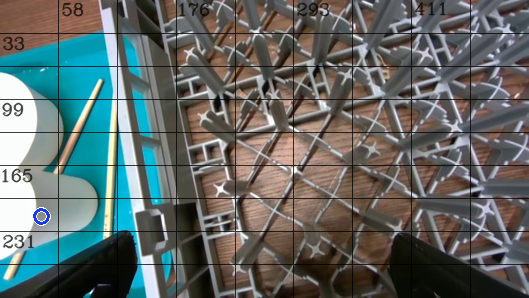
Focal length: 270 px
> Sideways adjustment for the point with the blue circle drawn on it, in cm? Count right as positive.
-18.0
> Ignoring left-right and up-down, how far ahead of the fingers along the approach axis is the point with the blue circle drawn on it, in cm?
10.0
